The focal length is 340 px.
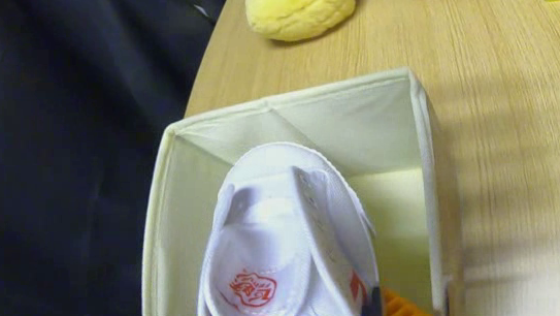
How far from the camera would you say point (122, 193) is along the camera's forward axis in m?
0.792

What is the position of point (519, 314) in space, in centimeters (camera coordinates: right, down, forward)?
(19.2, 15.7, 20.5)

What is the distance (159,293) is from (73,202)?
61.8 cm

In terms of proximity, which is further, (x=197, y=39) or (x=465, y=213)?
(x=197, y=39)

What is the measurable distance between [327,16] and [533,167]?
1.058 ft

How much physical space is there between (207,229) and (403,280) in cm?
16.8

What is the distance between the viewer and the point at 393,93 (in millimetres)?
175

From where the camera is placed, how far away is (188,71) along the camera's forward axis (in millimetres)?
972

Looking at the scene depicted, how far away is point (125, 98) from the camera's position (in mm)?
862

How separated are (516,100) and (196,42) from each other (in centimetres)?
88.7

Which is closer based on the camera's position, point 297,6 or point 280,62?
point 297,6

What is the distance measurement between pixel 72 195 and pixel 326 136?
0.697m

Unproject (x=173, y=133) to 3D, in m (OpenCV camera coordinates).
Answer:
(-0.081, -0.020, 0.249)

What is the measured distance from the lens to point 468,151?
28.5cm

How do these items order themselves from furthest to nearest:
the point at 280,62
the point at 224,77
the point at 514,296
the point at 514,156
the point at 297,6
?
the point at 224,77 > the point at 280,62 > the point at 297,6 > the point at 514,156 > the point at 514,296

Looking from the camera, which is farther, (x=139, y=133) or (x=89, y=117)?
(x=139, y=133)

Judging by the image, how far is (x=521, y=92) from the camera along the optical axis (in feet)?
0.893

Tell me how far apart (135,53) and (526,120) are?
0.896m

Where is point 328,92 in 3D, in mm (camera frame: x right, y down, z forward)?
(26, -42, 184)

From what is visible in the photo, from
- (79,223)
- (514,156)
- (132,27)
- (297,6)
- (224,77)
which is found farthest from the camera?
(132,27)

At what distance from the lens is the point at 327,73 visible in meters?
0.422

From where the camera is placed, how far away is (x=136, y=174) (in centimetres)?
83.9

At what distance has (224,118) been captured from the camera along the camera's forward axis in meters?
0.226
